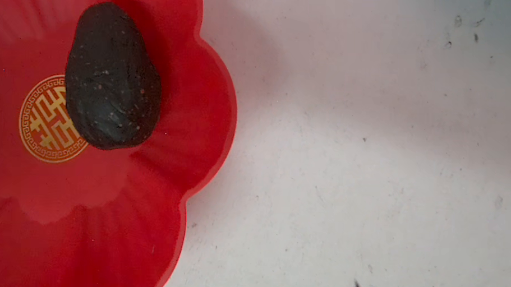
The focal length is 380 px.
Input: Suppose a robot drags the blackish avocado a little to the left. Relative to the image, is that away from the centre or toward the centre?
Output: Away from the centre
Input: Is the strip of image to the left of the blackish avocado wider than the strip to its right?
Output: No
